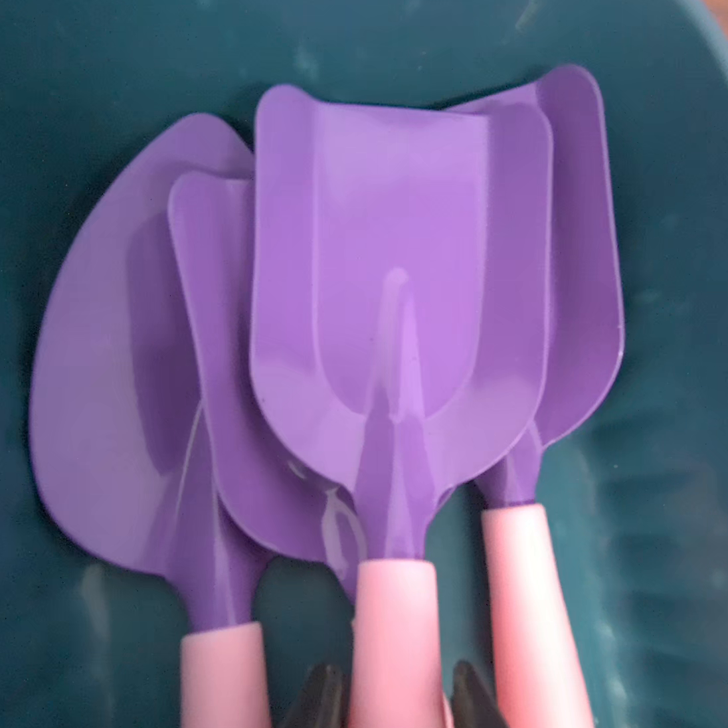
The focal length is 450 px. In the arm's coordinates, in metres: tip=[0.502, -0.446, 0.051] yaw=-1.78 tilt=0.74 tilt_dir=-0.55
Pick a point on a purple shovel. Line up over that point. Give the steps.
Purple shovel: pixel (119, 444)
Where the gripper would land: (389, 669)
Offset right in the picture ≈ -0.060 m
Offset up in the picture ≈ 0.046 m
Picture right, in the arm's axes = (cos(yaw), sin(yaw)) = (cos(-1.78), sin(-1.78)) = (-0.208, -0.978)
Picture up, in the arm's axes = (-sin(yaw), cos(yaw)) = (0.978, -0.208)
Move = offset right × picture right + offset up × picture up = -0.060 × (-0.208, -0.978) + 0.046 × (0.978, -0.208) = (0.057, 0.049) m
New position = tip + move = (0.502, -0.446) + (0.057, 0.049) = (0.559, -0.397) m
Length of the move = √(0.057² + 0.049²) = 0.075 m
Lined up to begin with (within 0.02 m)? 0.075 ≥ 0.02, so no
